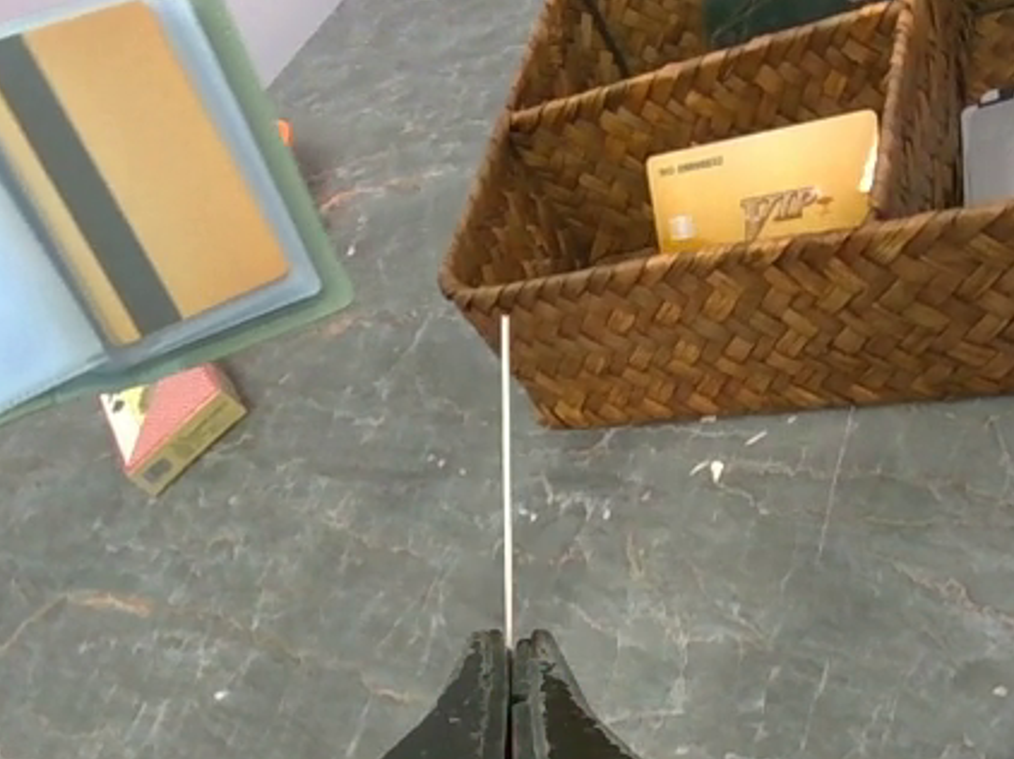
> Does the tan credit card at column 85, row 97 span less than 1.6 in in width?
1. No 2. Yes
1. No
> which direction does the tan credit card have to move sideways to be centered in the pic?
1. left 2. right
2. right
